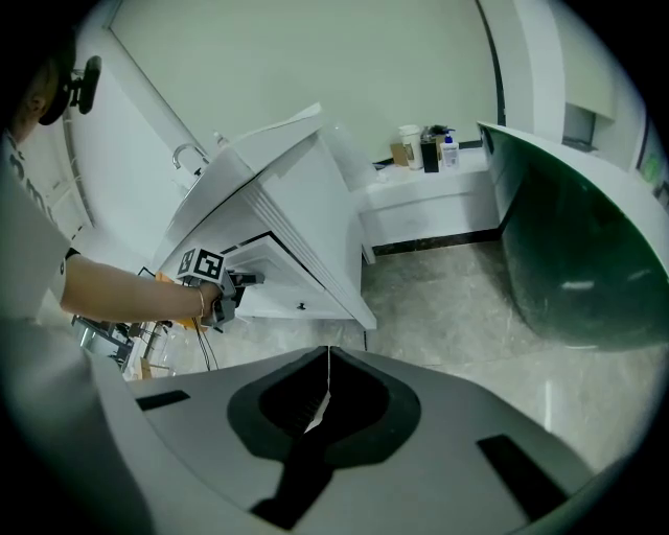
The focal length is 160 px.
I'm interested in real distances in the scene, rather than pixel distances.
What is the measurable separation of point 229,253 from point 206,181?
0.228 m

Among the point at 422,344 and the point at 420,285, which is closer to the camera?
the point at 422,344

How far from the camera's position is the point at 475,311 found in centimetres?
54.9

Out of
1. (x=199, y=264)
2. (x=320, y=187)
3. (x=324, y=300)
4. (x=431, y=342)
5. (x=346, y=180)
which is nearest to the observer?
(x=199, y=264)

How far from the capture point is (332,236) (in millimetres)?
456

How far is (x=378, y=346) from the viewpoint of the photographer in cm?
66.0

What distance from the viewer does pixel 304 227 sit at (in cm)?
28.1

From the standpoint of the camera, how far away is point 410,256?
0.854 meters

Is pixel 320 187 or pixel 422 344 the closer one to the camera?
pixel 320 187

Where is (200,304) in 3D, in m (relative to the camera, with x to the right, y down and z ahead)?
(-0.254, 0.066, 0.245)

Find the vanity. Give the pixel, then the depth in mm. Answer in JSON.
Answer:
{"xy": [304, 199], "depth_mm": 336}

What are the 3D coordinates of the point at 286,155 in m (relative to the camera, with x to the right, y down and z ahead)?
(-0.097, -0.238, 0.280)

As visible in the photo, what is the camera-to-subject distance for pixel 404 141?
51.0 centimetres

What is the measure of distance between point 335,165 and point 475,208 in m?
0.670

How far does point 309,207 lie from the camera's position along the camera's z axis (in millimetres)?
353

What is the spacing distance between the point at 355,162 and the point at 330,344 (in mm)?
856

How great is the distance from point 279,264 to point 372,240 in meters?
0.628

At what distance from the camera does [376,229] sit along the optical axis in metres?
0.789
